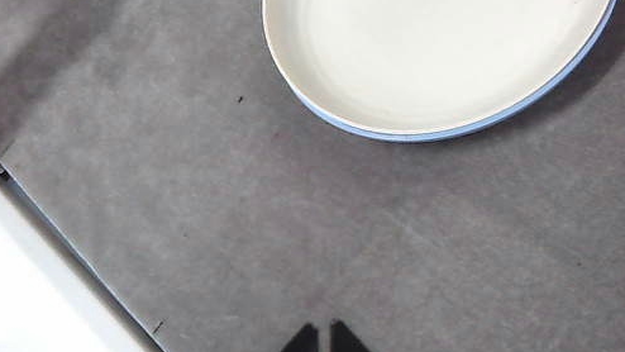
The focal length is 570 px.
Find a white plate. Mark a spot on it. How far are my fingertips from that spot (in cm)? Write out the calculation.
Where the fingertips would meet: at (325, 341), depth ≈ 12.3 cm
White plate: at (421, 19), depth ≈ 35.0 cm
Ahead = object depth - fingertip depth = 35.0 - 12.3 = 22.7 cm
Right of the fingertips ≈ 6.1 cm
Down from the fingertips ≈ -14.3 cm
Straight-line distance = sqrt(ahead^2 + right^2 + down^2) = sqrt(22.7^2 + 6.1^2 + (-14.3)^2) = 27.5 cm
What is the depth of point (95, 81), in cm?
45.0
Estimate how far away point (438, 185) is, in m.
0.317
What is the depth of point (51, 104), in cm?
46.0
